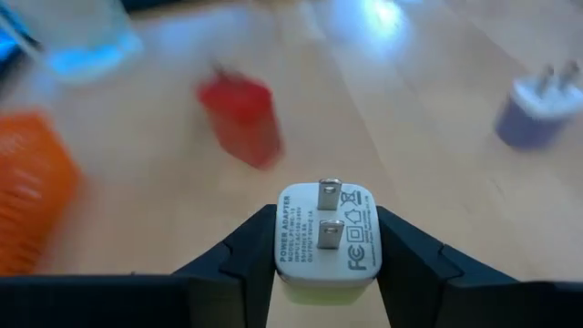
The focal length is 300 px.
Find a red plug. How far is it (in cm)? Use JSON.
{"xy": [241, 122], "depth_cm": 17.3}
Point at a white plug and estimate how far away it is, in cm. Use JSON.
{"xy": [326, 239], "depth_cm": 8.6}
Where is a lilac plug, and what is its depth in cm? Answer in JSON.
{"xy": [533, 115], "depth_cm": 16.7}
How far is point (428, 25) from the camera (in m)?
0.30
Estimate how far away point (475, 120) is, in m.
0.21
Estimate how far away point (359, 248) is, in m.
0.09
